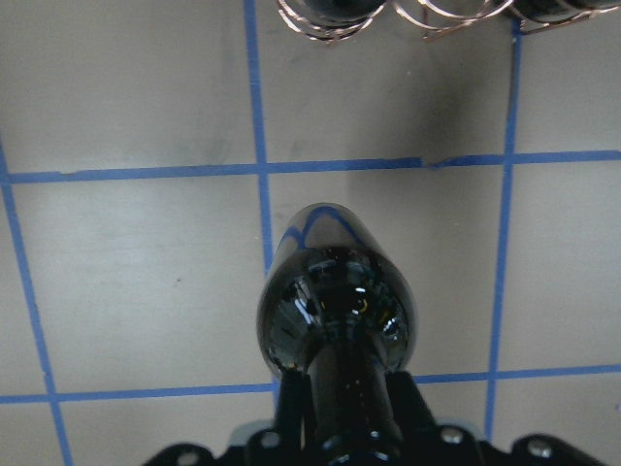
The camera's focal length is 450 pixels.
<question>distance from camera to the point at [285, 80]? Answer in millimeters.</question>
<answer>407 mm</answer>
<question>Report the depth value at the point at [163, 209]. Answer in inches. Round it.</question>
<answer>17 in</answer>
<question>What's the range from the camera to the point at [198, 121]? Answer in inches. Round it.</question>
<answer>16 in</answer>
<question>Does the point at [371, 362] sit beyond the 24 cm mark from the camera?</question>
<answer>no</answer>
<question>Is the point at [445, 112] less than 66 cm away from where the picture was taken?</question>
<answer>yes</answer>
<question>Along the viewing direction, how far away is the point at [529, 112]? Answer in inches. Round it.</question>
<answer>17 in</answer>
